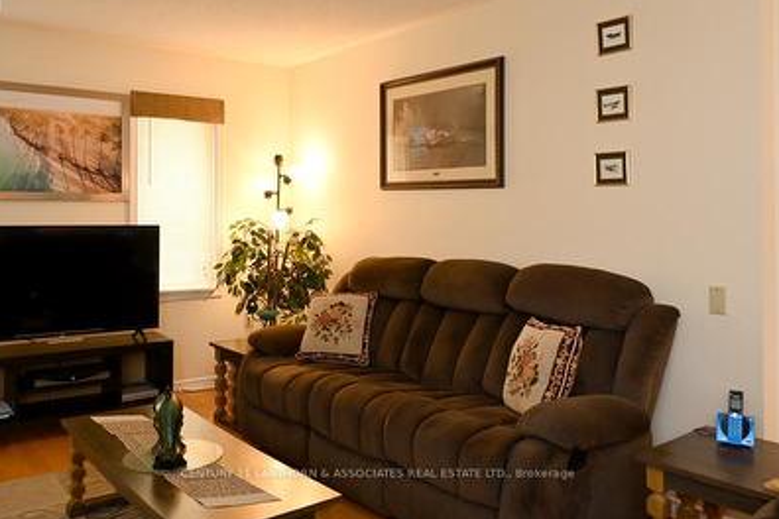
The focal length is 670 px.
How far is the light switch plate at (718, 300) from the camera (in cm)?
274.2
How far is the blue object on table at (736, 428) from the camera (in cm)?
241.6
